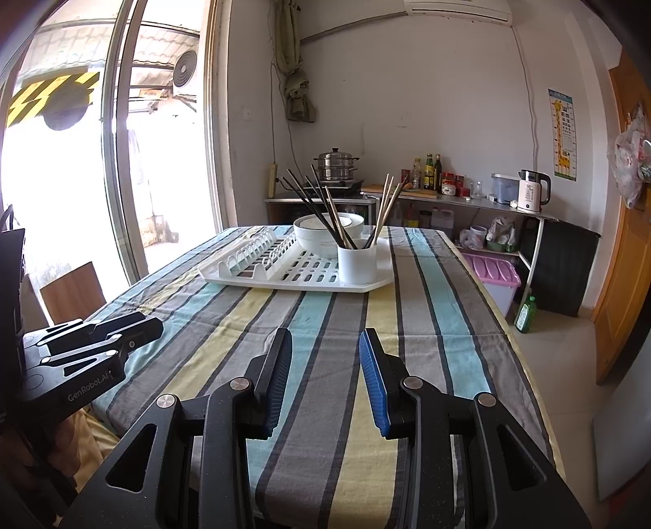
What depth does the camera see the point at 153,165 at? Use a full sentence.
The z-distance from the camera to the point at 153,165 is 227.9 cm.
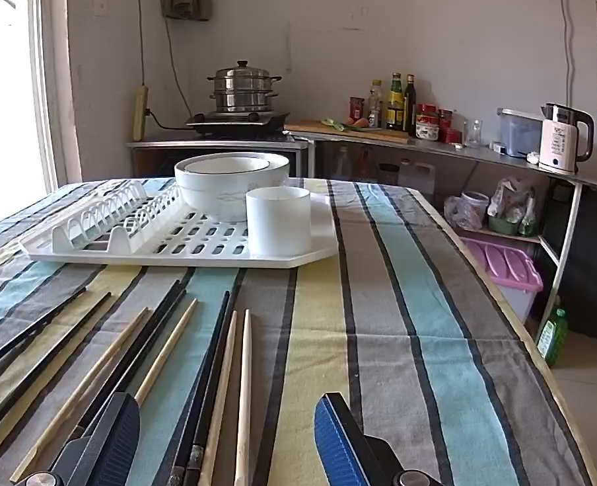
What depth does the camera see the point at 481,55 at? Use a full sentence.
The z-distance from the camera to the point at 481,55 is 152.6 cm.
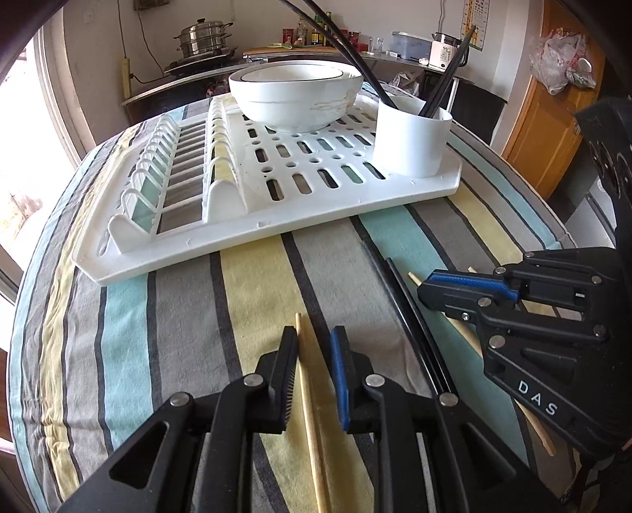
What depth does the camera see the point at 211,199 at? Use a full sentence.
The z-distance from the camera to the point at 211,199 is 14.6 cm.
